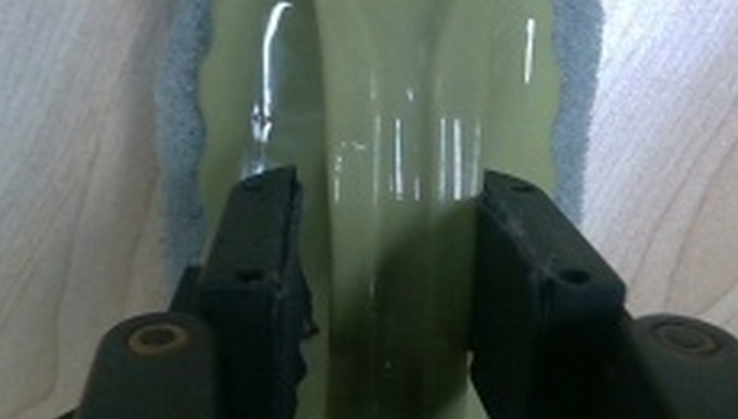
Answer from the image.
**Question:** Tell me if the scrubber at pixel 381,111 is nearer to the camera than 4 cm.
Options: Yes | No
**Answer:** No

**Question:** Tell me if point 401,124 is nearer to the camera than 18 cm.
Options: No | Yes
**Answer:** Yes

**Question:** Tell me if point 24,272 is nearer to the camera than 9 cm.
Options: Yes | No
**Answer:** No

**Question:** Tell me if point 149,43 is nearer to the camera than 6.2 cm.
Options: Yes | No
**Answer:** No

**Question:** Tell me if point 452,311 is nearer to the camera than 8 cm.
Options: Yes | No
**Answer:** No

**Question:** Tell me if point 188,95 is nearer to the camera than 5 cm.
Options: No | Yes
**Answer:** No

